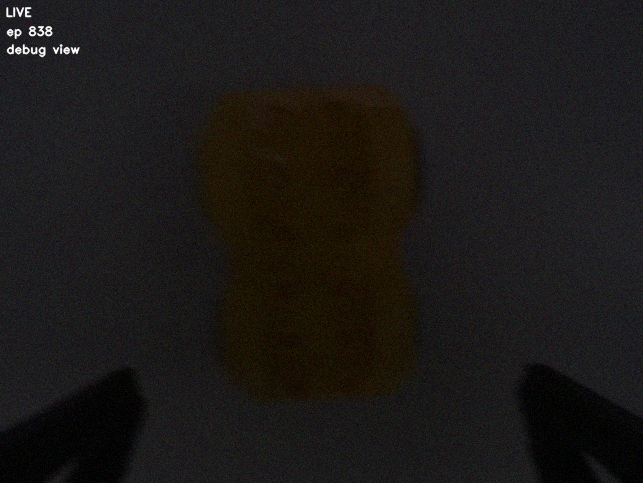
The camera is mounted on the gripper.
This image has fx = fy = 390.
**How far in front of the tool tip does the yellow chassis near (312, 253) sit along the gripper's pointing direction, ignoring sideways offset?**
3.1 cm along the approach axis.

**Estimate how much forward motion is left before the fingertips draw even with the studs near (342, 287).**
Roughly 2.9 cm.

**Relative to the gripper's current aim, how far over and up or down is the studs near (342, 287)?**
0.3 cm right and 1.0 cm up should do it.

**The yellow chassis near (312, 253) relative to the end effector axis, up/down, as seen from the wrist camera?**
Estimate: 2.1 cm up.

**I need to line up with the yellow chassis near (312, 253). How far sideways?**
Approximately 0.5 cm left.

